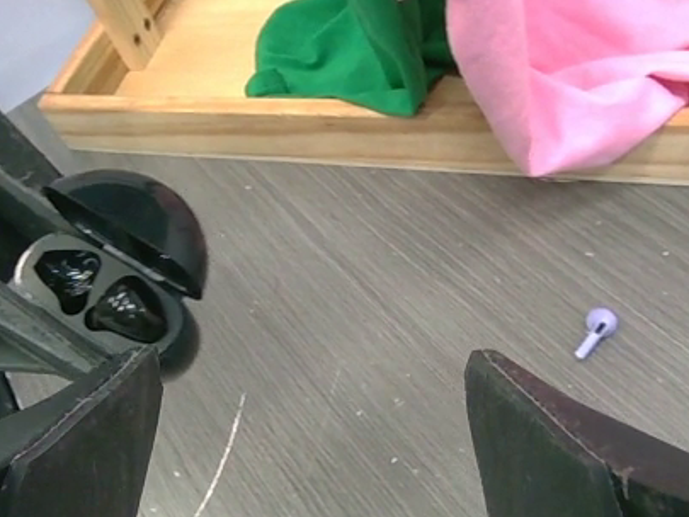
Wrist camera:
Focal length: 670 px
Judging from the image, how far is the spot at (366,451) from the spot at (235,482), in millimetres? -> 77 millimetres.
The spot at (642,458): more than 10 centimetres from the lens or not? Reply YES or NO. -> NO.
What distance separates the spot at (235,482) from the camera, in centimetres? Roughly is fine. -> 37 centimetres.
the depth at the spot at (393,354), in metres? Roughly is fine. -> 0.40 metres.
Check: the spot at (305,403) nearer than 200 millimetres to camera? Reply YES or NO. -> NO.
